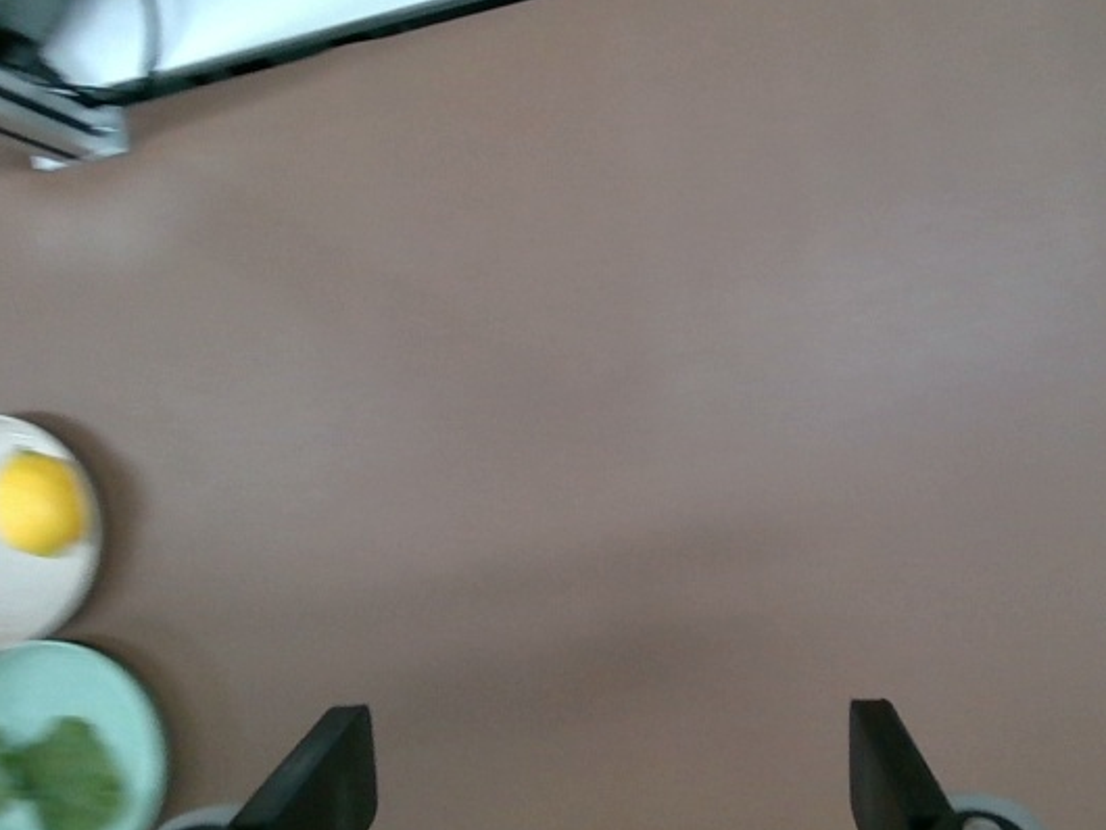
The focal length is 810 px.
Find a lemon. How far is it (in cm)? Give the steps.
Location: (40, 505)
Edge pixels: (44, 455), (44, 555)
Size in pixels = 555 − 455 = 100 px
Physical size ≈ 8.3 cm
Depth = focal length × physical size ÷ size in pixels = 810 × 8.3 ÷ 100 = 67.2 cm
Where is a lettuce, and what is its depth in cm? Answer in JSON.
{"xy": [65, 783], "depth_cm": 68.7}
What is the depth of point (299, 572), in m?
0.663
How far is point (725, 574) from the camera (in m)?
0.614
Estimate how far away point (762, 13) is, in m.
0.612
